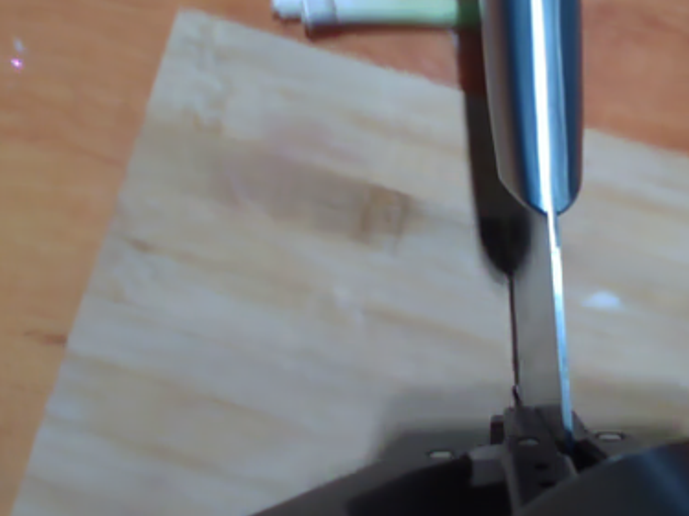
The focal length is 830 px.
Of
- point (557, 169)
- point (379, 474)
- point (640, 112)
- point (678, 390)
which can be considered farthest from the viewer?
point (640, 112)

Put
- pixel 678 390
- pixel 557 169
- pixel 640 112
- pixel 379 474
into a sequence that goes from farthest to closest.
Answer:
pixel 640 112, pixel 678 390, pixel 557 169, pixel 379 474

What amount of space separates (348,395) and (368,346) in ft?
0.05

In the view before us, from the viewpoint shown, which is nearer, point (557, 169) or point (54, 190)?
point (557, 169)

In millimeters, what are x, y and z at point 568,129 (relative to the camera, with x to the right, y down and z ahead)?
(50, -29, 182)

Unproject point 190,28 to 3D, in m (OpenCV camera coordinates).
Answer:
(-0.049, -0.073, 0.267)

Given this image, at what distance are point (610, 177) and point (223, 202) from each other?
0.12m

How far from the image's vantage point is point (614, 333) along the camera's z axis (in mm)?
254

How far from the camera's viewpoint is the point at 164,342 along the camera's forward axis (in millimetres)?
261

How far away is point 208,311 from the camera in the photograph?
0.857 feet

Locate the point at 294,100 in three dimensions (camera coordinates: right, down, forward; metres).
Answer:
(-0.016, -0.050, 0.261)

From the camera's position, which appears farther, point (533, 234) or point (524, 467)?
point (533, 234)

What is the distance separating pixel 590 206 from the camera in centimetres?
25.5

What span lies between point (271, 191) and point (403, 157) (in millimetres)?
43

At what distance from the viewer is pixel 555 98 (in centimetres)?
18.0

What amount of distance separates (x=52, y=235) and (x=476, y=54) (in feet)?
0.51

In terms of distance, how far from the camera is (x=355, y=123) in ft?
0.86

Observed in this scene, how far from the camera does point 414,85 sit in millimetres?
261

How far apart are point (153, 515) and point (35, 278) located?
8.7cm

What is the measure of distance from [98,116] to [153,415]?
102 mm

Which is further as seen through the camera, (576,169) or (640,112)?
(640,112)

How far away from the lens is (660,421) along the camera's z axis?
251 millimetres

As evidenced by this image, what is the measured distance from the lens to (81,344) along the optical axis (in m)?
0.26
